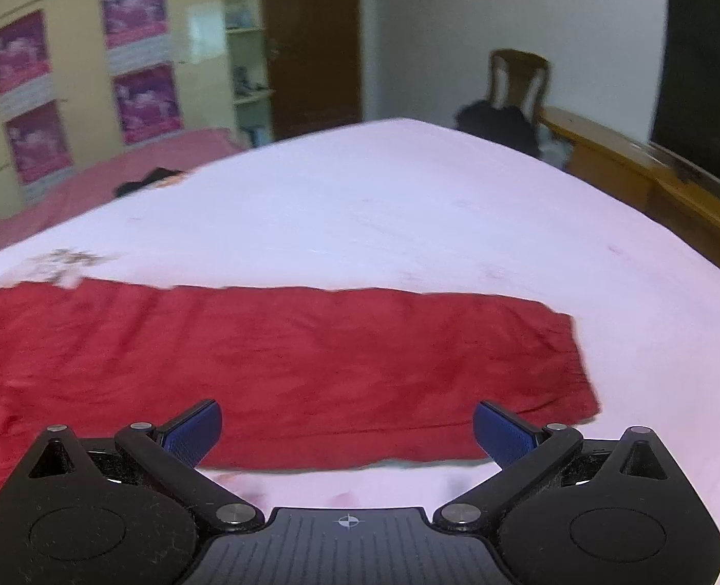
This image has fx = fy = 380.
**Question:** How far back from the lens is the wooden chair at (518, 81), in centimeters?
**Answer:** Estimated at 165.4 cm.

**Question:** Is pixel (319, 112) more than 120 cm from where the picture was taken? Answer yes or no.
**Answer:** Yes

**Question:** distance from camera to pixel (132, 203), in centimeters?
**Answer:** Somewhere near 48.2 cm.

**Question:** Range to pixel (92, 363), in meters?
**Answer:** Roughly 0.233 m.

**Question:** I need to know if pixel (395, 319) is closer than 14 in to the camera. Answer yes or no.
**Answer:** Yes

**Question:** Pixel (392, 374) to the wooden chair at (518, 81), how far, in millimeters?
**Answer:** It's about 1997 mm.

